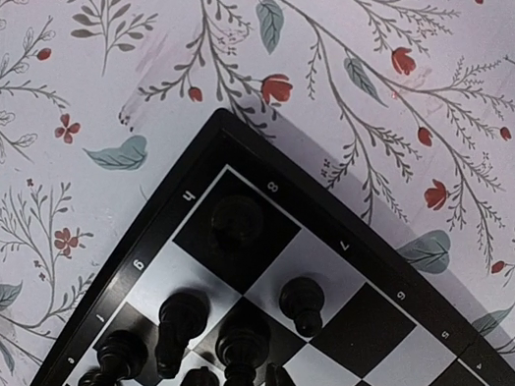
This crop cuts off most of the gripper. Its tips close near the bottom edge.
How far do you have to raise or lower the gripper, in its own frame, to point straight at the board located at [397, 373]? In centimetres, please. The up/down move of the end effector in its own frame that lines it up with the board located at [397, 373] is 2.4 centimetres down.
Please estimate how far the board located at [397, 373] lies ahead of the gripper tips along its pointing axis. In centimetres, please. The board located at [397, 373] lies ahead of the gripper tips, along the gripper axis, by 1.4 centimetres.
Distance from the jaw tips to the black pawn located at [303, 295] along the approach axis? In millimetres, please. Counting only the direction the gripper points, the black pawn located at [303, 295] is ahead of the jaw tips by 23 millimetres.
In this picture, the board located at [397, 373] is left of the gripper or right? To center on the board located at [397, 373], the arm must translate right.
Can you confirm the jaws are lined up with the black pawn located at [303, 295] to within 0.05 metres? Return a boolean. true
